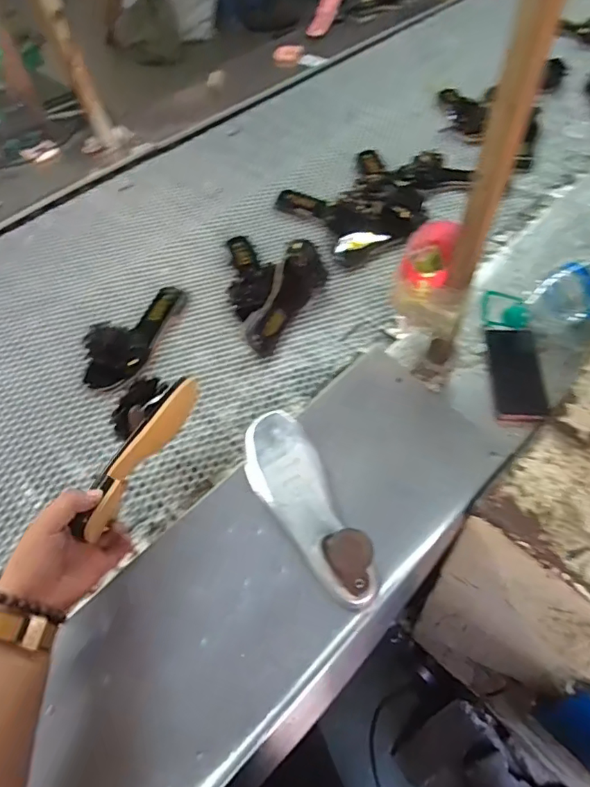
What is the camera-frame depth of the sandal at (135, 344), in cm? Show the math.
Opposite edges: (83, 383), (187, 293)
True size across the line of sight ≈ 23.7 cm
Apparent size = √((187 − 83)² + (383 − 293)²) = 138 px
Focal length ≈ 500 px
Depth = focal length × true size / apparent size = 500 × 23.7 / 138 = 85.9 cm
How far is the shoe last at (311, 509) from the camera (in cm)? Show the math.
Opposite edges: (254, 422), (367, 605)
True size across the line of sight ≈ 25.7 cm
Apparent size = √((367 − 254)² + (605 − 422)²) = 215 px
Depth = focal length × true size / apparent size = 500 × 25.7 / 215 = 59.8 cm
